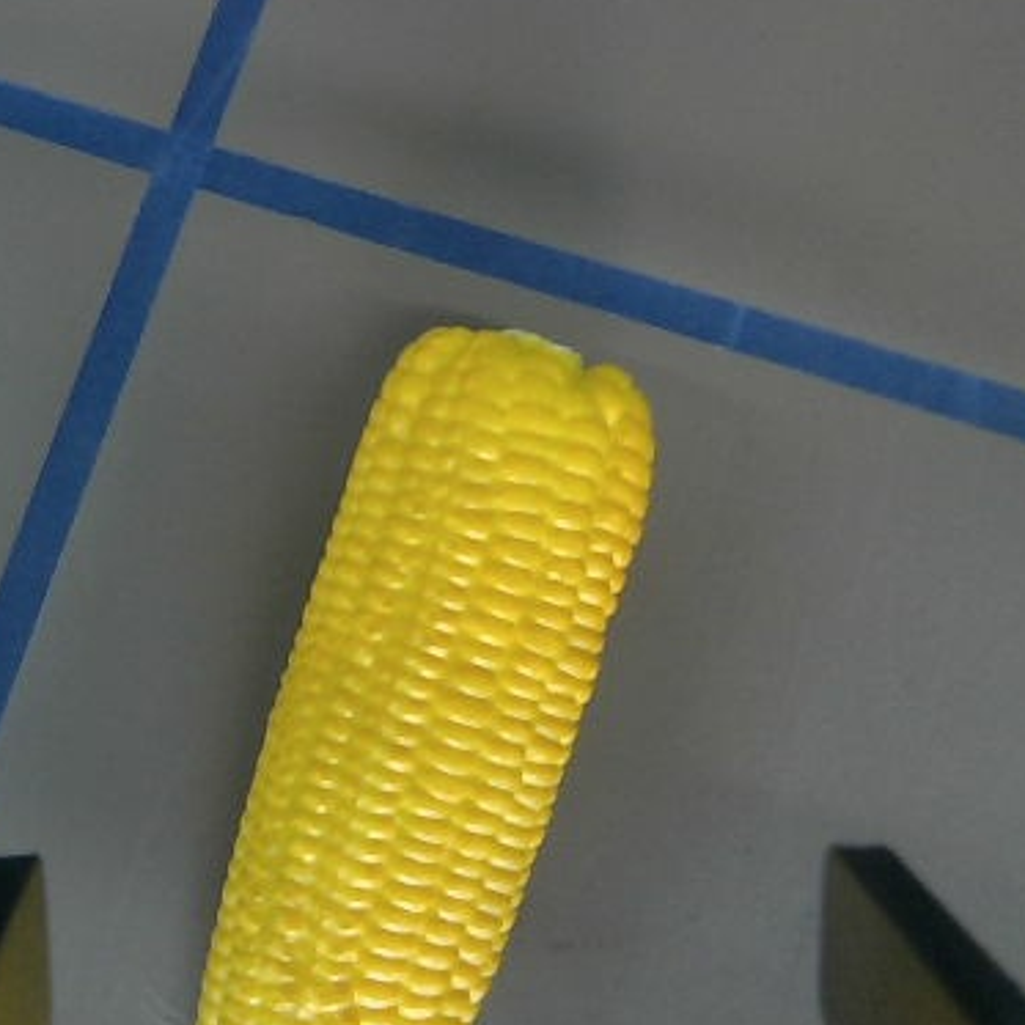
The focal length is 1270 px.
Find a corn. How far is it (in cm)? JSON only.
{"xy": [441, 674], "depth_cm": 20.0}
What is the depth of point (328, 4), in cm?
26.9
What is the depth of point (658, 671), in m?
0.244
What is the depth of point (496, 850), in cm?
20.2
